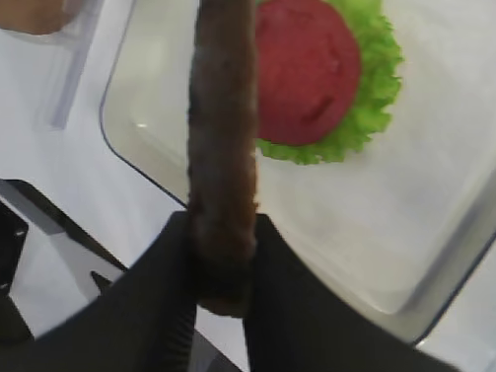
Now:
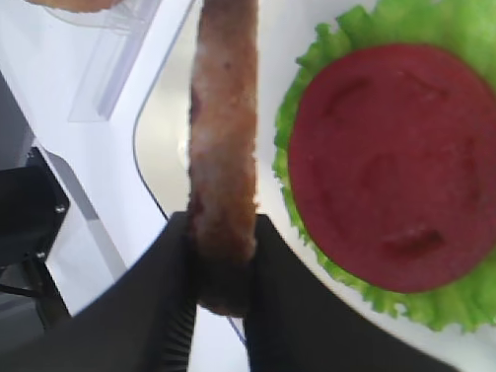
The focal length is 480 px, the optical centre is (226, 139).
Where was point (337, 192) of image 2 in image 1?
[262, 97]
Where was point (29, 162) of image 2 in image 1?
out of view
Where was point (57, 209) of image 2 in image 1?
[16, 233]
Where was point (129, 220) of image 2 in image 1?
[98, 205]
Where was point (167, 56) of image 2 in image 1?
[118, 51]
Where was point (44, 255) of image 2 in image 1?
[7, 285]
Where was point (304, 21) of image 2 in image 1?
hidden
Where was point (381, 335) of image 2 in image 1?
on the gripper
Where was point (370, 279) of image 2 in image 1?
[293, 143]
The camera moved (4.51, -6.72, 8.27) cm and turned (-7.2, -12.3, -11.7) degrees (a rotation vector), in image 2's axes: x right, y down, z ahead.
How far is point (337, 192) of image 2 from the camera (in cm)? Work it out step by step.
Match in image 1: (262, 97)
Lens distortion: small
With the camera's turn undone = (262, 97) rotated by (7.2, 12.3, 11.7) degrees = (385, 52)
Disparity in y = 52 - 192 = -140 px
Pixels from centre = 52 - 139 = -87 px
Depth = (focal length * move down - pixels from centre * move ahead) / disparity = (480 * (-6.72) - (-87) * 8.27) / (-140) = (-3225.6 - (-719.49)) / (-140) = -2506.11 / (-140) = 17.9 cm
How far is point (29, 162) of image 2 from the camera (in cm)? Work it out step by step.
Match in image 1: out of view, so can't triangulate
Estimated depth ≈ 48.5 cm
